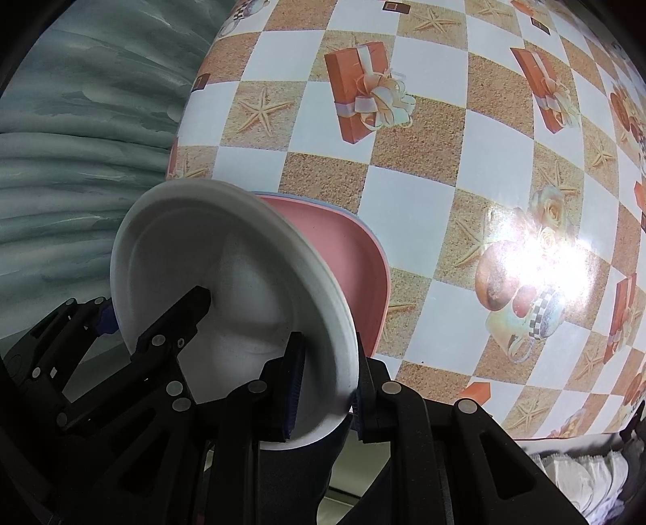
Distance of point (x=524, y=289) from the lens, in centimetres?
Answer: Approx. 16.5 cm
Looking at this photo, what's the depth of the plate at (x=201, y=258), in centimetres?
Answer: Approx. 12.9 cm
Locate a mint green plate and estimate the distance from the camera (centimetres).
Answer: No mint green plate visible
